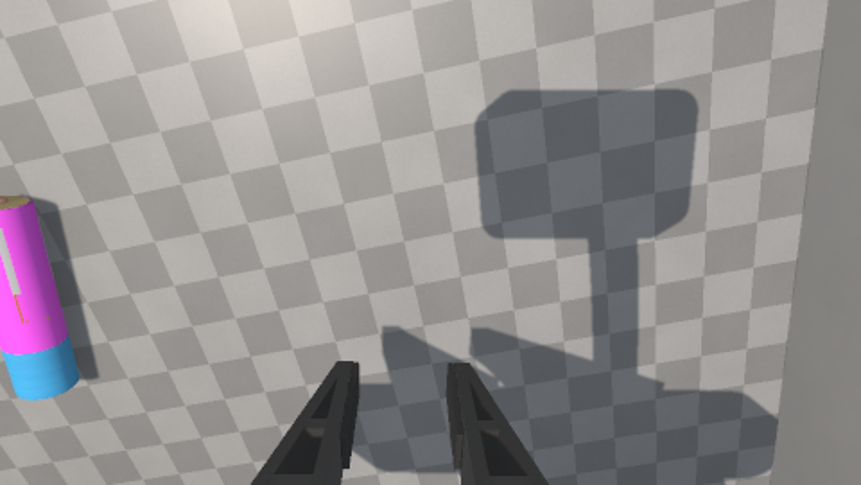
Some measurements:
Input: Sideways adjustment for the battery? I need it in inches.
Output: left 4.6
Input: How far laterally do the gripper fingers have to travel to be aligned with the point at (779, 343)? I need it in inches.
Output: right 5.2
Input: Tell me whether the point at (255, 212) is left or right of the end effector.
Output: left
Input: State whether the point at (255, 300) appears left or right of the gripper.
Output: left
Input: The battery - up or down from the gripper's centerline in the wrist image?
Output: up
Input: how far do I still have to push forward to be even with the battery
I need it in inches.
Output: 0.8
